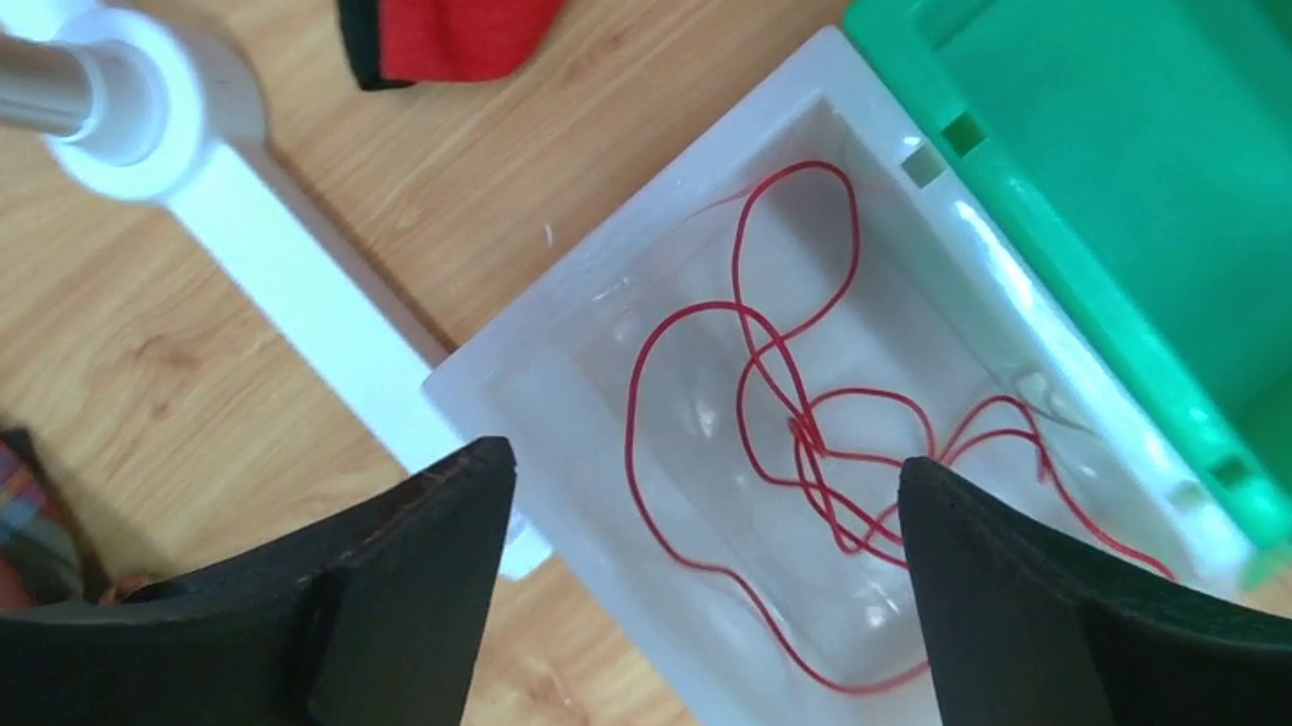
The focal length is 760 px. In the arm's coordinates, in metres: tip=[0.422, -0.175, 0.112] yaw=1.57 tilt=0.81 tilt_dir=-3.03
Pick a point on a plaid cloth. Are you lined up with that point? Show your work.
Plaid cloth: at (13, 554)
Spot straight below the gripper: (743, 408)
Gap right in the image ≈ -0.237 m
Gap up in the image ≈ -0.053 m
Image right, in the arm's axes = (cos(yaw), sin(yaw)) = (cos(1.57), sin(1.57)) = (0.001, 1.000)
Image up, in the arm's axes = (-sin(yaw), cos(yaw)) = (-1.000, 0.001)
Move = gap right * image right + gap up * image up = -0.237 * (0.001, 1.000) + (-0.053) * (-1.000, 0.001) = (0.053, -0.237) m
Goal = tip + move = (0.422, -0.175) + (0.053, -0.237) = (0.475, -0.412) m
Distance to move = sqrt(0.053^2 + (-0.237)^2) = 0.243 m
Lined up (within 0.02 m)? 0.243 >= 0.02, so no
